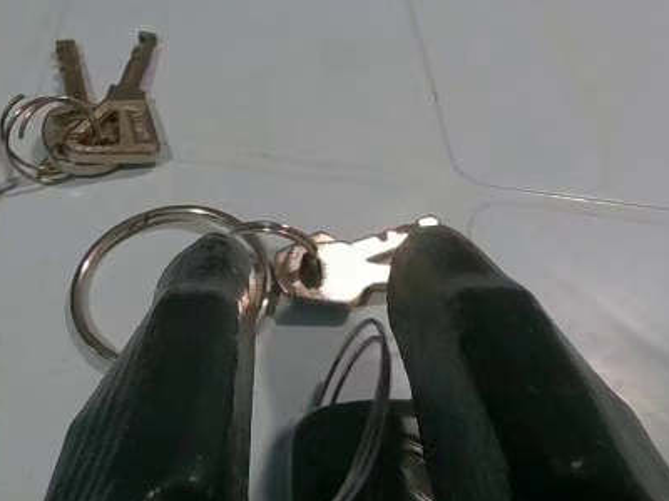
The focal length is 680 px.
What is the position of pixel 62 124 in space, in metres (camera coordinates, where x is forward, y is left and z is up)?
(0.159, 0.066, 0.031)

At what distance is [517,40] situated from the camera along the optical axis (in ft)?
0.687

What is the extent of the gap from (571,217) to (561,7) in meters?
0.094

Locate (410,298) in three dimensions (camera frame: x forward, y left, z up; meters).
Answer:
(0.101, -0.011, -0.007)

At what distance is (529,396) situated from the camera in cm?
6.7

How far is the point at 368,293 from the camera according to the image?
0.463 ft

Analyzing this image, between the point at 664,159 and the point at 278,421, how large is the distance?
124 millimetres

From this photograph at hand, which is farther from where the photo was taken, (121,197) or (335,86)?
(335,86)

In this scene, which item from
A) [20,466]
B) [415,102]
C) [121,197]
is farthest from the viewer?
[415,102]

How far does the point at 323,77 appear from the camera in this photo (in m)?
0.188

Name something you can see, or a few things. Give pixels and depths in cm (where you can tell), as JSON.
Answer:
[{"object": "big ring", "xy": [141, 279]}, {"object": "silver key", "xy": [357, 259], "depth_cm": 14.4}]

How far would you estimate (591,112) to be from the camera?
0.626 feet

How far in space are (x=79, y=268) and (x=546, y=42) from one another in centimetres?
15.3

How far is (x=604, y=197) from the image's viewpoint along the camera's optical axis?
171 mm

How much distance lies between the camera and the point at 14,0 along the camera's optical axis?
196 mm

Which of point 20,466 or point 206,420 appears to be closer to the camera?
point 206,420

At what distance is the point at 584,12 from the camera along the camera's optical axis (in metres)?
0.224

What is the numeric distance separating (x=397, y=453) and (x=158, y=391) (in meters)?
0.049
